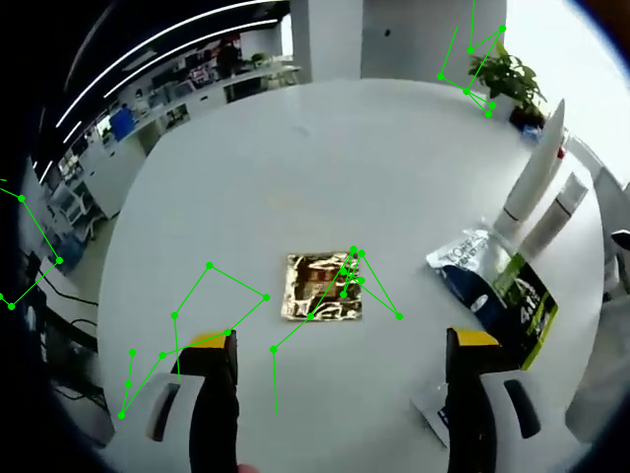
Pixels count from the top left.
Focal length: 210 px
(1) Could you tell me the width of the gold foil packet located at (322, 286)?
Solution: around 6.3 cm
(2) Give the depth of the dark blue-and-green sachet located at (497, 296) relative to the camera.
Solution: around 14.8 cm
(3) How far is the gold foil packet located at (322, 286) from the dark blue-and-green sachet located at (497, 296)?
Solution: around 16.6 cm
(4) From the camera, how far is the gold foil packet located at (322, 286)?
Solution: around 17.0 cm
